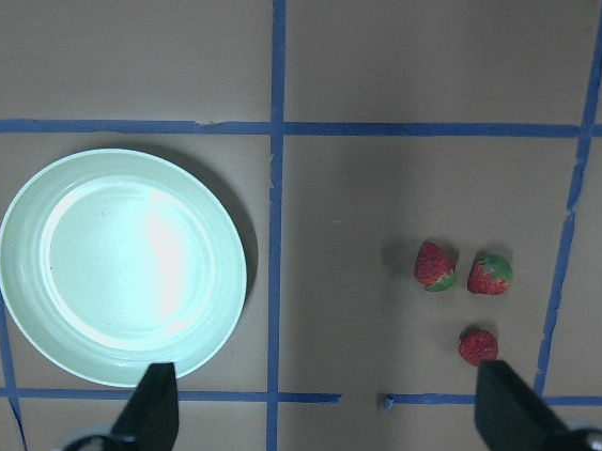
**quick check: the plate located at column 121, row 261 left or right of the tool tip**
It's left for the plate.

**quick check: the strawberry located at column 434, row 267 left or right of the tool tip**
It's right for the strawberry located at column 434, row 267.

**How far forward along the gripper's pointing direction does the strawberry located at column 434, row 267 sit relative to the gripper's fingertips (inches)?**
9 inches in the pointing direction.

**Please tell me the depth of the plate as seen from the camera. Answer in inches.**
Roughly 16 inches from the viewpoint.

